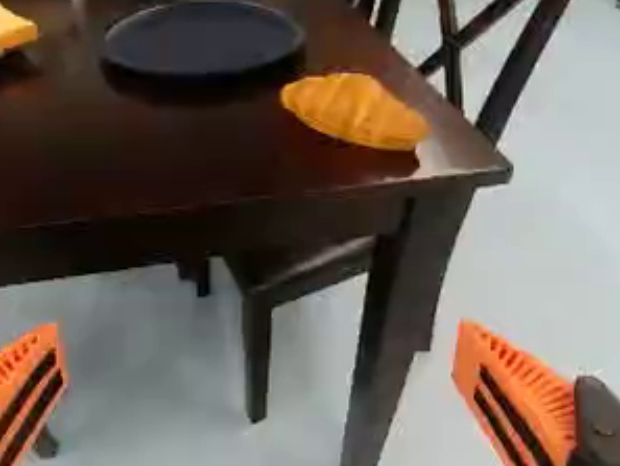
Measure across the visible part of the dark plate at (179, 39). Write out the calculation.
Real size ≈ 24.4 cm
Edge pixels: (105, 39), (303, 39)
Size in the image = 303 − 105 = 198 px
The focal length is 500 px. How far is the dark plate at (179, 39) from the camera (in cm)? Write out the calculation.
Depth = focal length × real size ÷ size in the image = 500 × 24.4 ÷ 198 = 61.6 cm
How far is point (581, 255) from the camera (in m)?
1.378
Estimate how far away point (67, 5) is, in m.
0.743
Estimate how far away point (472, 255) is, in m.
1.370
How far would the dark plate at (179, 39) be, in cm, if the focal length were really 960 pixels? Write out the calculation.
Depth = focal length × real size ÷ size in the image = 960 × 24.4 ÷ 198 = 118.3 cm
